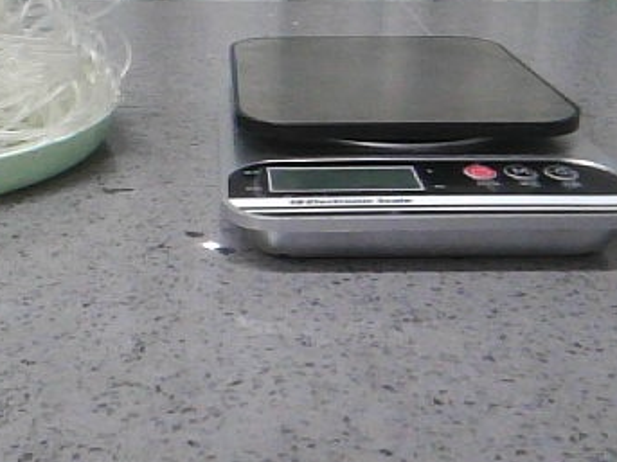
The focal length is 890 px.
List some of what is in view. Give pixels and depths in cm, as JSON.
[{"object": "silver black kitchen scale", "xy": [364, 146], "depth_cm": 34.7}]
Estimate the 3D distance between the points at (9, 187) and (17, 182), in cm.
0.4
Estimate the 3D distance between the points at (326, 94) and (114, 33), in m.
0.210
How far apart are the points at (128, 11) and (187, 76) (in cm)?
12.1
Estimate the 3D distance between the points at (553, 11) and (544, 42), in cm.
2.7
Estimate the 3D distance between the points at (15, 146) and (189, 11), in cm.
52.5
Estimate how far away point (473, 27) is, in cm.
83.3
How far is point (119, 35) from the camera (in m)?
0.776
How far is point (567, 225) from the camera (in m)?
0.289
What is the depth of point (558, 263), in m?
0.302
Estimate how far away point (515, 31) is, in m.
0.831
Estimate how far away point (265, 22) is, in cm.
76.8
